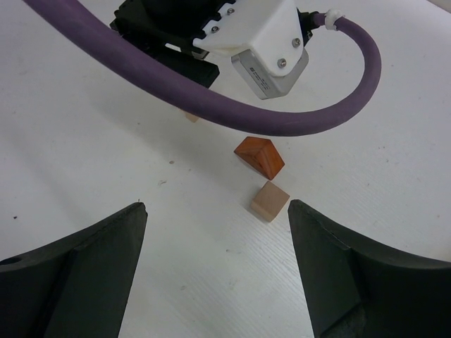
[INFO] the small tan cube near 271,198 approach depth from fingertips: 8.7 centimeters
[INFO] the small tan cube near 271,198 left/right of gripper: right
